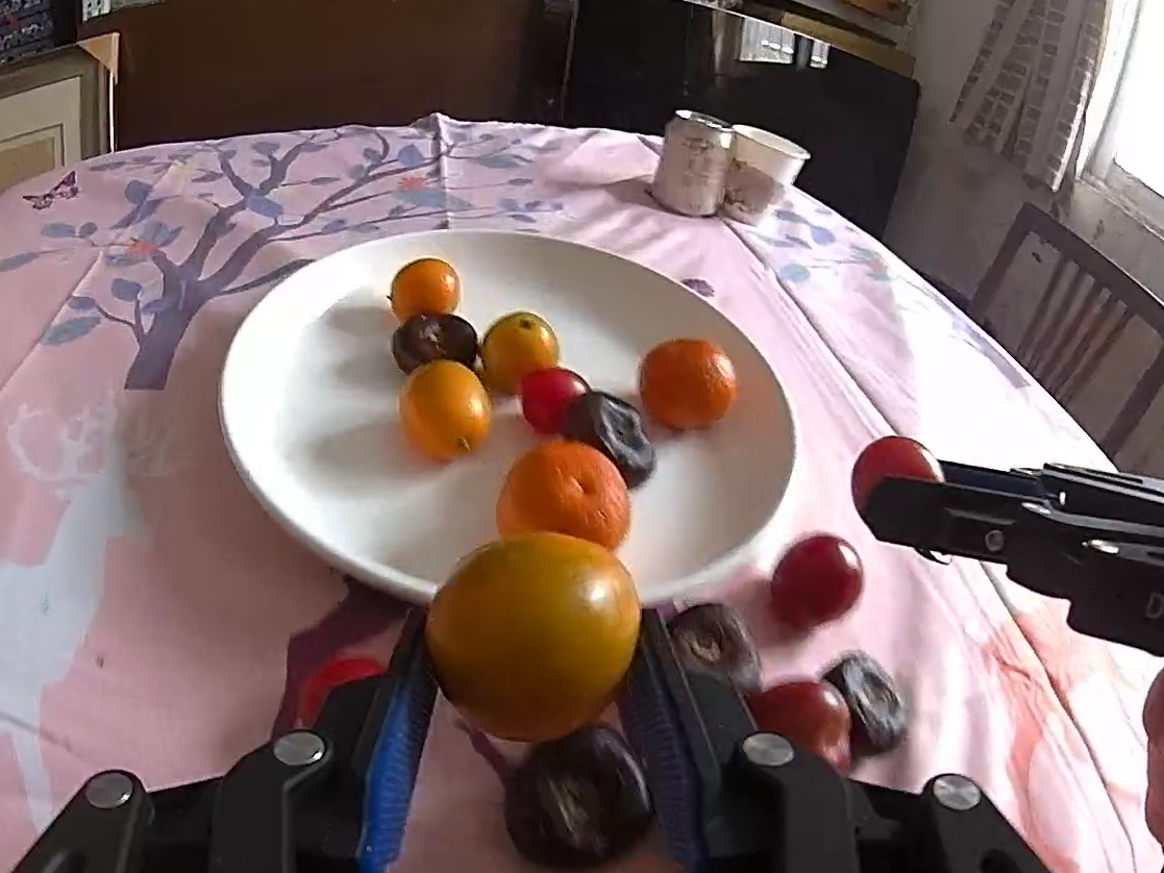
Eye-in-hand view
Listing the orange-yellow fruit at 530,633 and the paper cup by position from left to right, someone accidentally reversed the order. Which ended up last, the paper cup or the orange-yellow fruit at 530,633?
The orange-yellow fruit
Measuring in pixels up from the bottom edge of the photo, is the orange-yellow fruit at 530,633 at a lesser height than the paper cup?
Yes
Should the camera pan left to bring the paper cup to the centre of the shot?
No
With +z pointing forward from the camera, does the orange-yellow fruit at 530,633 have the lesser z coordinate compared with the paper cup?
Yes
